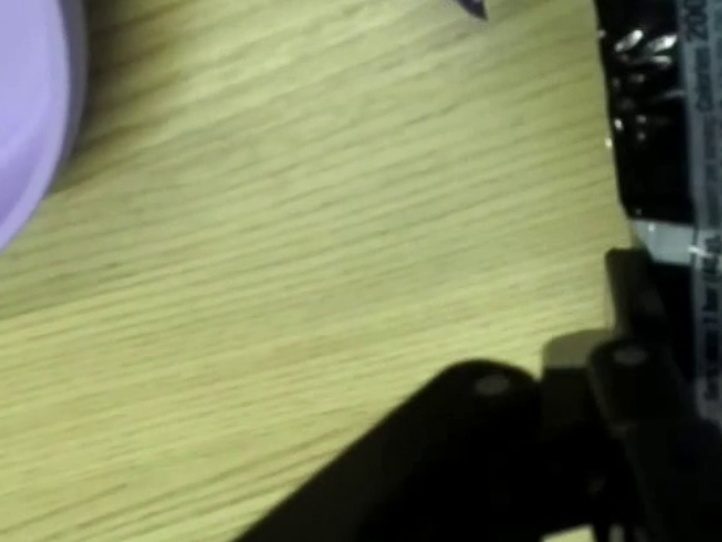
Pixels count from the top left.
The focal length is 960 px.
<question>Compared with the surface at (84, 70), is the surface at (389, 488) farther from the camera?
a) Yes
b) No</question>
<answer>b)</answer>
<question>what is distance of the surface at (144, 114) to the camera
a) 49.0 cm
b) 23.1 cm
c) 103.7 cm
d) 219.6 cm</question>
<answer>b)</answer>
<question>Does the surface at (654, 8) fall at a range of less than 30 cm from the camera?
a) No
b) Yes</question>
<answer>b)</answer>
